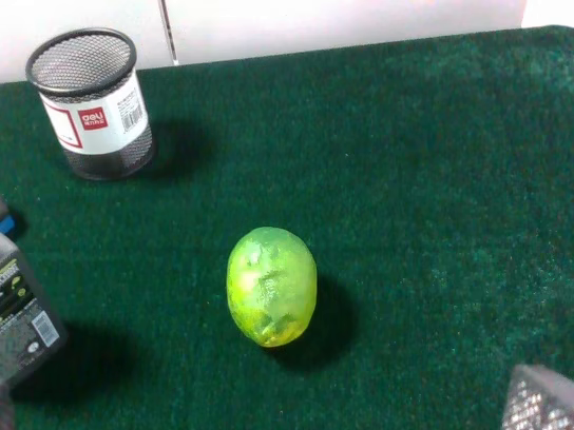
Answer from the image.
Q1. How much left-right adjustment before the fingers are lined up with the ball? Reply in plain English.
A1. It's 20 millimetres to the right.

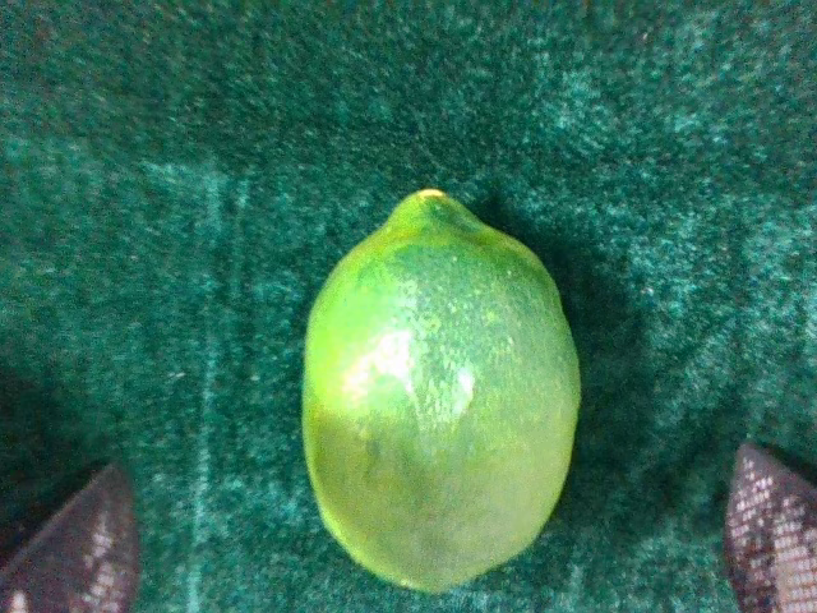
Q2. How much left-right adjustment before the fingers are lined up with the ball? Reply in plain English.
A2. It's 2 millimetres to the right.

